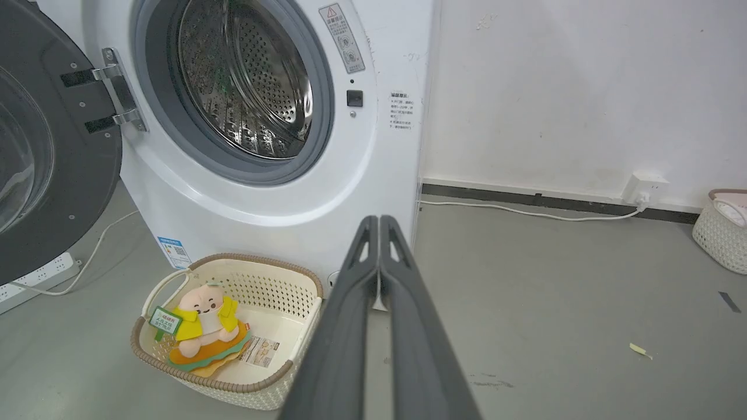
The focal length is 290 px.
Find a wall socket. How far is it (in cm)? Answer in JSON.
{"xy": [646, 182], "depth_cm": 82.0}
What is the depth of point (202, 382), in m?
0.408
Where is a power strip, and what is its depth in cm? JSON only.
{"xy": [60, 269], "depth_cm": 74.8}
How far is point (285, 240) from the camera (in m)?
0.563
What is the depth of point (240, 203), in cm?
56.2
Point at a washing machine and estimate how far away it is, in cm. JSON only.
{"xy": [242, 102], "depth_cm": 51.6}
